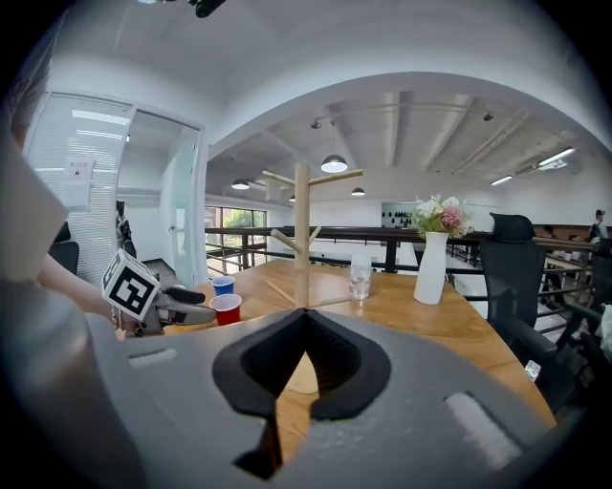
Camera distance of point (199, 296) (cm)? Reply in plain English.
25.7 centimeters or so.
Quick one: depth of point (366, 269) (cm)? Reply in plain English.
Roughly 42.4 centimeters from the viewpoint.
point (350, 122) or point (431, 271) nearer to camera
Reply in plain English.
Closer: point (431, 271)
distance camera point (254, 152)
I need it in cm. Reply in plain English.
Looks like 394.1 centimeters.
Need to know if point (340, 312) is further from the camera than point (255, 191). Answer yes or no.
no
Calculate the distance from point (254, 152) to point (340, 312). I need it in cm. Reply in plain English.
It comes to 491.8 centimeters.
